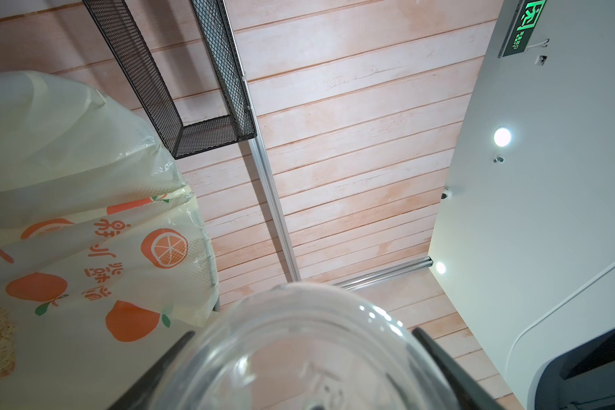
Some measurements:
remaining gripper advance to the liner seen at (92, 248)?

0.152 meters.

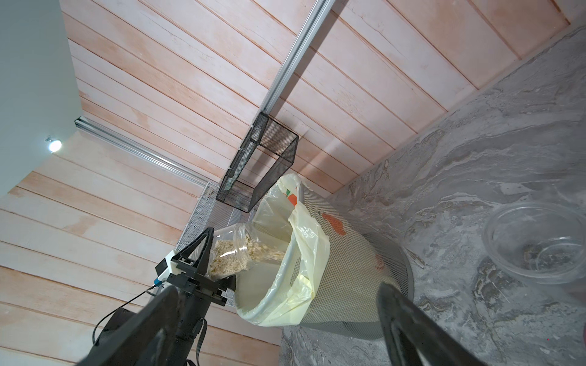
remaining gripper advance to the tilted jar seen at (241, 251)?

0.203 meters.

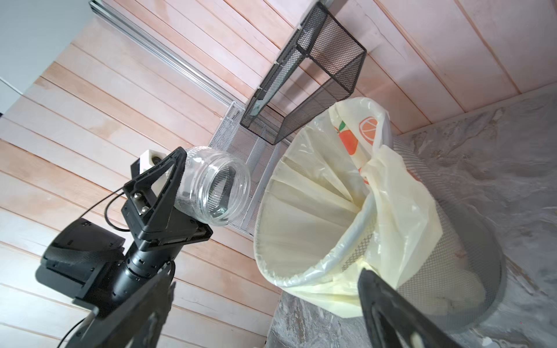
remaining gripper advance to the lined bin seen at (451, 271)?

0.102 meters.

